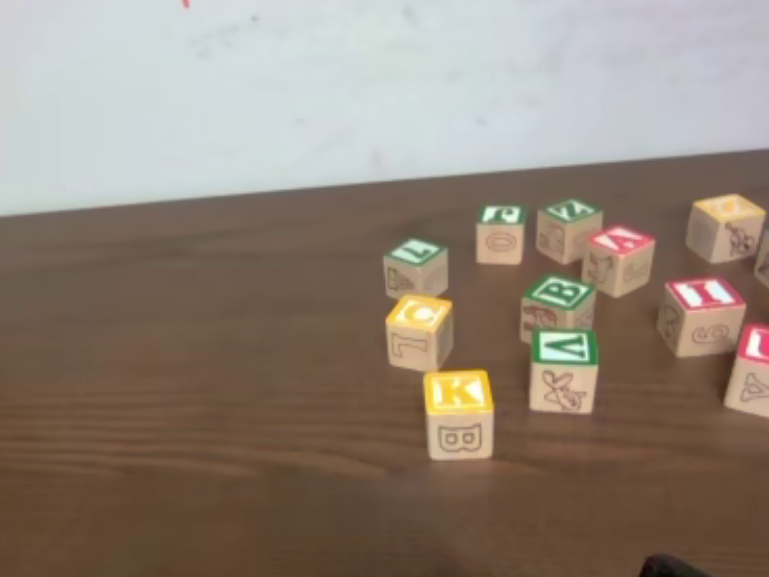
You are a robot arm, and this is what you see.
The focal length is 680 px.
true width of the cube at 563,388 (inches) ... 1.1
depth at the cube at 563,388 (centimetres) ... 32.9
